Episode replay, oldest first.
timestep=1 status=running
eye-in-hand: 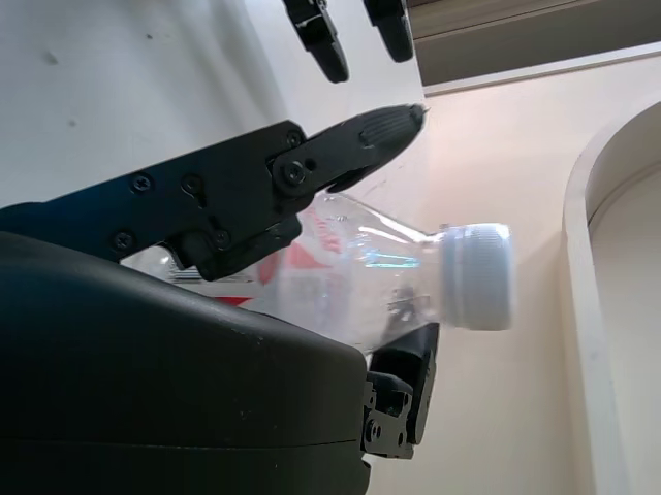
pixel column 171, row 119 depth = 22.5 centimeters
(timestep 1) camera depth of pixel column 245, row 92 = 28.7 centimeters
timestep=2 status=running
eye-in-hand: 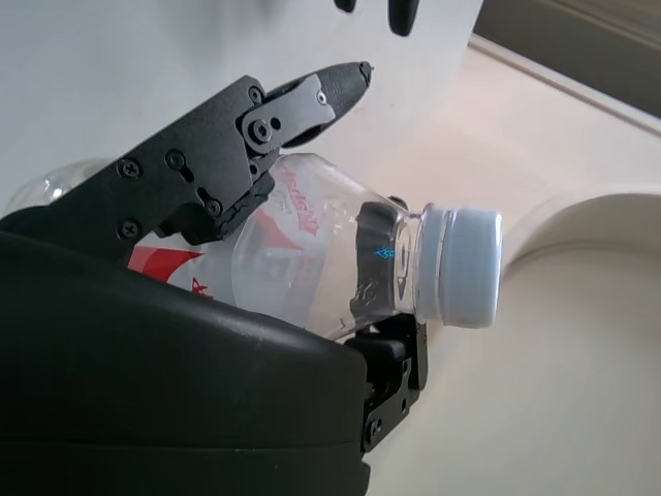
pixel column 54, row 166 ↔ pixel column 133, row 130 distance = 5.7 centimeters
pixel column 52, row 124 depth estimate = 24.0 centimeters
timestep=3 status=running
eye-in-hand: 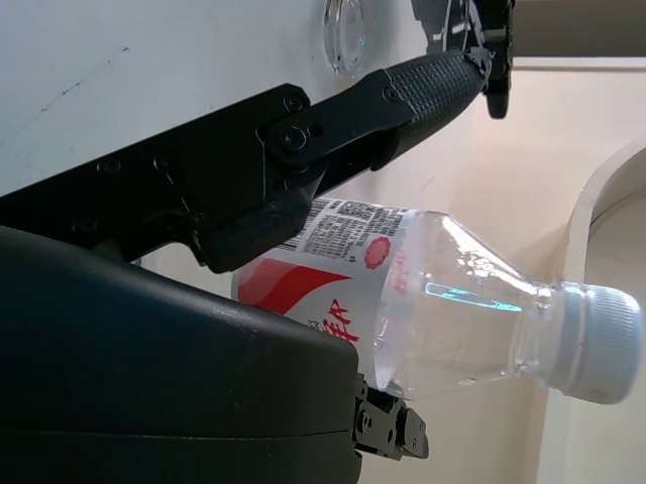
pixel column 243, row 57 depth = 20.9 centimeters
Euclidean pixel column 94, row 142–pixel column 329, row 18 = 18.8 centimeters
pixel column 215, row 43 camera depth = 18.9 centimeters
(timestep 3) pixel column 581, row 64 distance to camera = 100.5 centimeters
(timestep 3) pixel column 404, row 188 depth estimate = 53.6 centimeters
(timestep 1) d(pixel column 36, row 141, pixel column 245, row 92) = 15.5 centimeters
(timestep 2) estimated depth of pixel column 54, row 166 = 25.4 centimeters
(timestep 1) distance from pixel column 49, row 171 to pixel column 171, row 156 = 6.8 centimeters
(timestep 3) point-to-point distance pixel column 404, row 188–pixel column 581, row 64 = 81.4 centimeters
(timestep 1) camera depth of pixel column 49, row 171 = 16.4 centimeters
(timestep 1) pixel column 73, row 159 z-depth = 17.3 centimeters
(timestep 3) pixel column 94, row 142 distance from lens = 14.7 centimeters
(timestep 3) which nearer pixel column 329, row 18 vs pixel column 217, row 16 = pixel column 217, row 16
